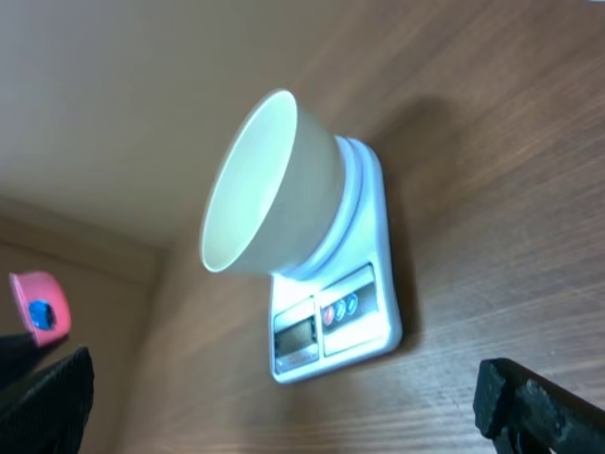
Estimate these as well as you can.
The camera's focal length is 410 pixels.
What is the distance between the camera and the spot at (310, 357) in metres? Digits only.
Answer:
0.332
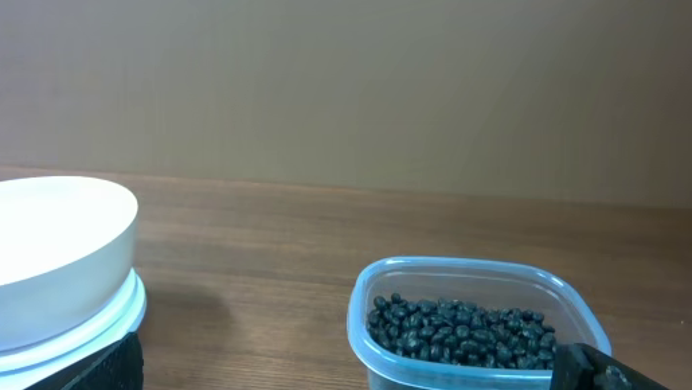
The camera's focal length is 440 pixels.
What is the distance between the camera and the spot at (202, 8) in metres? Digits only.
Answer:
0.552
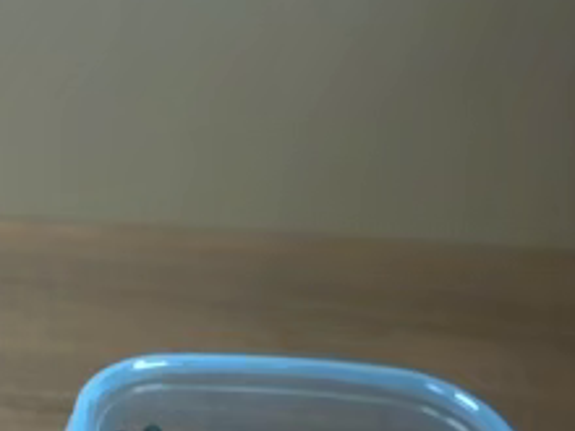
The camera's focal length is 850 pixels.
What is the distance between the camera and the spot at (307, 309) in metres? Digits only.
Answer:
0.545
